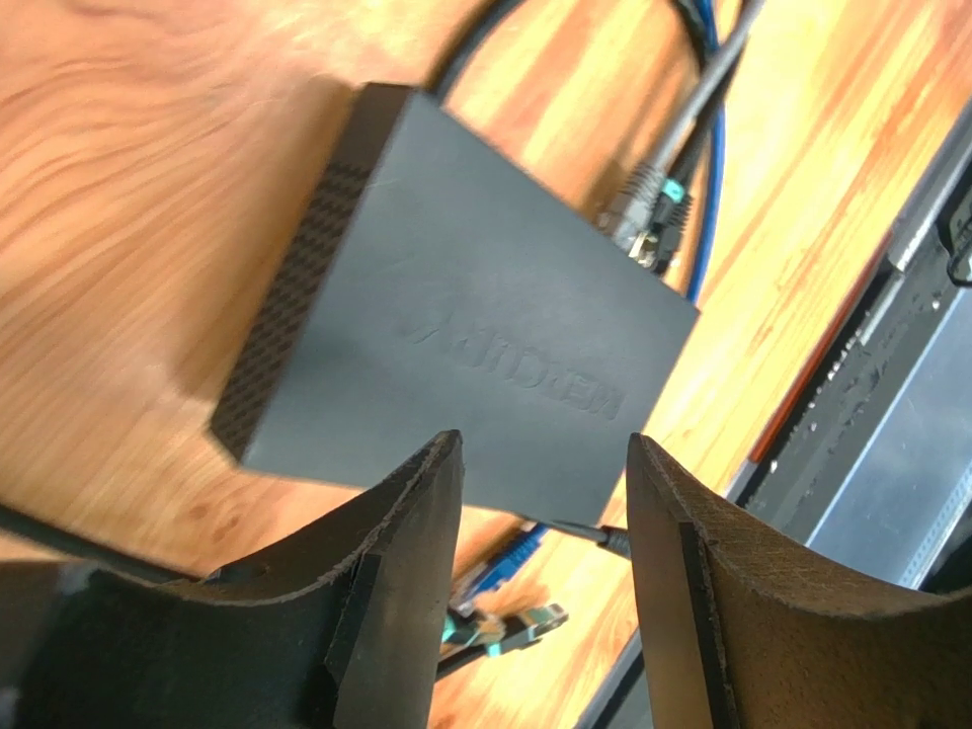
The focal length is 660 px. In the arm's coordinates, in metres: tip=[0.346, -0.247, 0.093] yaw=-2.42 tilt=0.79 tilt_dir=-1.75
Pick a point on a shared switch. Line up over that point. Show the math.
Shared switch: pixel (467, 334)
Going straight down, the gripper lands at: (431, 378)
Error right in the picture: about 0.012 m
Error up in the picture: about 0.011 m
Picture right, in the arm's axes = (cos(yaw), sin(yaw)) = (cos(-2.42), sin(-2.42)) = (-0.751, -0.661)
Picture up, in the arm's axes = (-sin(yaw), cos(yaw)) = (0.661, -0.751)
Move = error right * picture right + error up * picture up = 0.012 * (-0.751, -0.661) + 0.011 * (0.661, -0.751) = (-0.002, -0.016) m
Target = tip + move = (0.346, -0.247) + (-0.002, -0.016) = (0.344, -0.263) m
Length of the move = sqrt((-0.002)^2 + (-0.016)^2) = 0.016 m
Lined up to begin with (within 0.02 m)? 0.016 < 0.02, so yes
